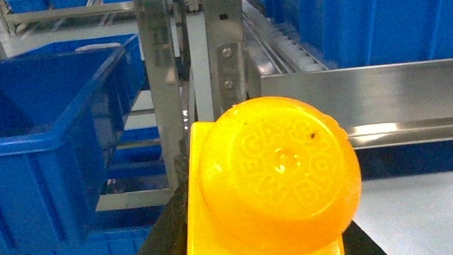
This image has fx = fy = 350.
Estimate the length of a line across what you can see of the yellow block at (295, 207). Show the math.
Physical size ≈ 3.3 cm
Edge pixels: (187, 205), (357, 209)
Size in pixels = √((357 - 187)² + (209 - 205)²) = 170 px
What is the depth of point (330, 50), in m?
0.396
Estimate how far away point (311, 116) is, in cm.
6.9
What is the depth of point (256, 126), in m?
0.066
